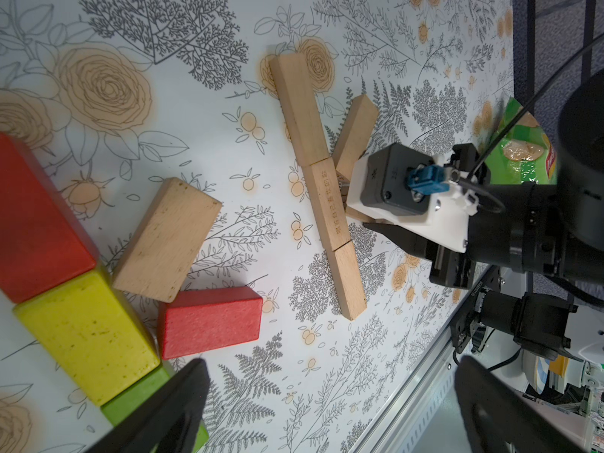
> I want to know how far the spot at pixel (120, 92) is from the camera. (Unit: millimetres) Digits only.
151
> Give me the depth of the spot at pixel (76, 170). (Unit: millimetres) Digits only.
145
> Guess how far the spot at pixel (261, 373) is from the lens. (Unit: millimetres) Digits only.
218
> depth of the spot at pixel (395, 269)
(Unit: millimetres) Digits only.
307
> I'd like the distance from the camera to the spot at pixel (328, 85). (Unit: millimetres) Digits only.
224
> Depth to the spot at pixel (333, 26), please. (Unit: millimetres) Digits only.
220
> Distance of the spot at pixel (245, 415) from the lens? (Unit: millimetres) Digits only.
215
